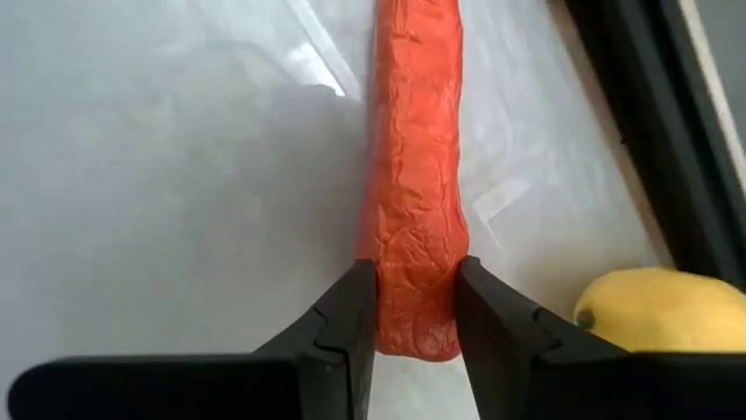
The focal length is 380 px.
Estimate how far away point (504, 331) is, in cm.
6.9
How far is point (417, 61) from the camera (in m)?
0.103
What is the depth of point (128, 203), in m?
0.112
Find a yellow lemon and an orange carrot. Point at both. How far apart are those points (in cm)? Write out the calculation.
Yellow lemon: at (667, 308), depth ≈ 11.0 cm
Orange carrot: at (414, 188), depth ≈ 9.9 cm
Gap across the image ≈ 8.3 cm
Depth gap = 11.0 − 9.9 = 1.1 cm
Total distance = √(gap across the image² + depth gap²) = √(8.3² + 1.1²) = 8.4 cm
